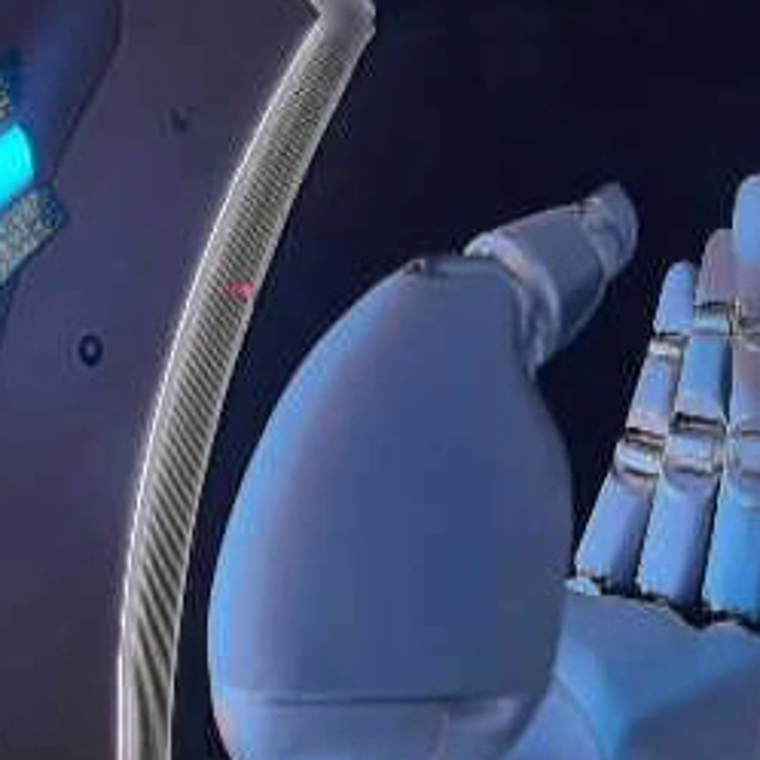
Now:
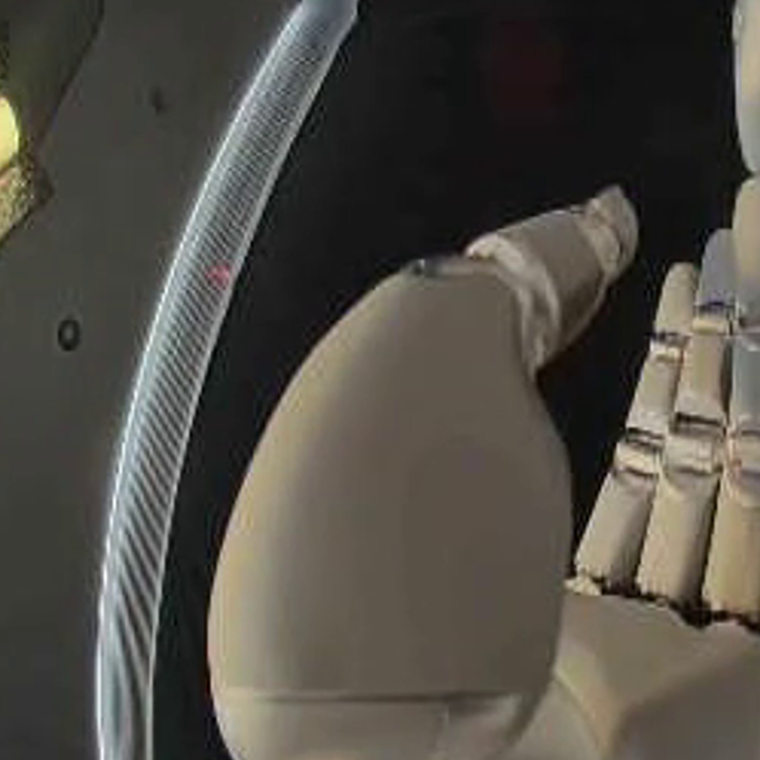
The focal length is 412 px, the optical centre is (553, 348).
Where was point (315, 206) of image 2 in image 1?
[336, 221]
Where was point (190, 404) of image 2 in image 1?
[212, 418]
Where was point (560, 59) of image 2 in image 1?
[578, 70]
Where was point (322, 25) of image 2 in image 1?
[339, 42]
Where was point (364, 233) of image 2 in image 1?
[385, 249]
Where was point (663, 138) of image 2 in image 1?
[685, 149]
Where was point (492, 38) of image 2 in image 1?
[510, 50]
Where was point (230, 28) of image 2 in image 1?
[248, 46]
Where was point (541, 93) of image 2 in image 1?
[561, 104]
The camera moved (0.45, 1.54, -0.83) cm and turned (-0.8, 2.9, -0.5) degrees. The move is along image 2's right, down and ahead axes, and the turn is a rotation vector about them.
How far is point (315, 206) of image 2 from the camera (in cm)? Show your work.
Same point in image 1: (336, 221)
Lens distortion: too large to triangulate
Depth ≈ 119.2 cm
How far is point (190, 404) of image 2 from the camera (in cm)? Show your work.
Same point in image 1: (212, 418)
Lens distortion: too large to triangulate
Depth ≈ 105.4 cm
